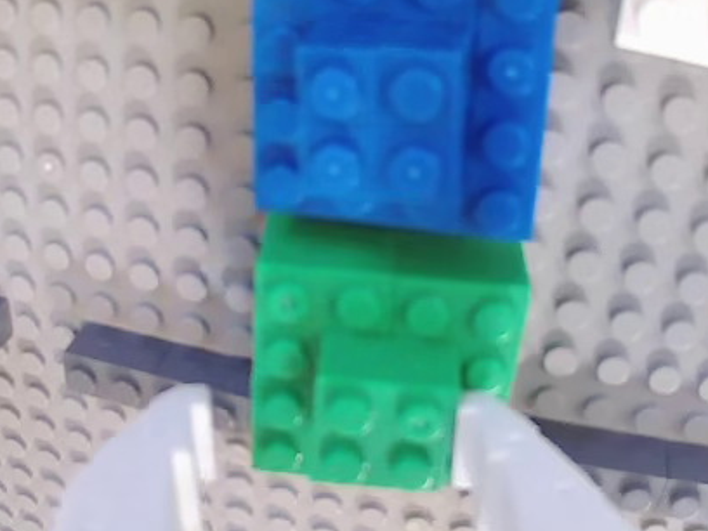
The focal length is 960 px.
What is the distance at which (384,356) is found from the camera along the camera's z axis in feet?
0.364

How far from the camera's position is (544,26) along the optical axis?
0.305 ft

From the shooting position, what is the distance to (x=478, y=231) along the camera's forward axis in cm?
10.5

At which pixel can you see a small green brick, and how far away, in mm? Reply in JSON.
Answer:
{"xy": [367, 413], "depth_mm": 108}

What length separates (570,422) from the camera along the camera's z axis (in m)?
0.144

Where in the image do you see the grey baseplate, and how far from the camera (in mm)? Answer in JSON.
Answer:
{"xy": [56, 150], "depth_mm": 141}

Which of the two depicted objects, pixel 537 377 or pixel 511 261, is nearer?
pixel 511 261

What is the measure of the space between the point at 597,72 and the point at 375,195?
0.039 meters

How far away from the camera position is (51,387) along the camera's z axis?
0.554 feet

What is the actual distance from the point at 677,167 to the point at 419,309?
0.040 metres

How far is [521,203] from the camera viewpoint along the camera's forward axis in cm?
10.3

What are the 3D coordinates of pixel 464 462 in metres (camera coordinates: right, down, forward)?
(0.013, 0.024, 0.112)

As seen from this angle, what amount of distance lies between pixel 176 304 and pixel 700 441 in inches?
3.40

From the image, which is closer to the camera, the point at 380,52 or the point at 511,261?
the point at 380,52

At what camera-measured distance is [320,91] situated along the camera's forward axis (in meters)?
0.088

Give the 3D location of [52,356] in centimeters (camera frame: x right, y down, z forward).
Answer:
(-5.5, 1.7, 16.4)

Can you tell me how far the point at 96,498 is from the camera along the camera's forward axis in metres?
0.092

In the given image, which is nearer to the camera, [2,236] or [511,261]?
[511,261]
